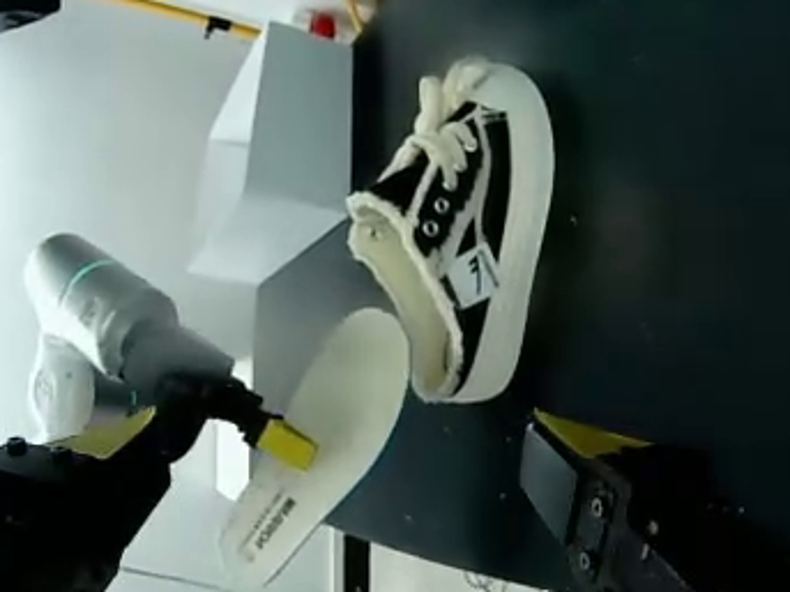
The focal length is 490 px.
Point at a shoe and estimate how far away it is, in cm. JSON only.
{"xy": [464, 240], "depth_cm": 30.9}
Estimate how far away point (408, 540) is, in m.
0.38
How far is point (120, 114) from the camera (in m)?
1.77
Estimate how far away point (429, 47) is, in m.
0.51
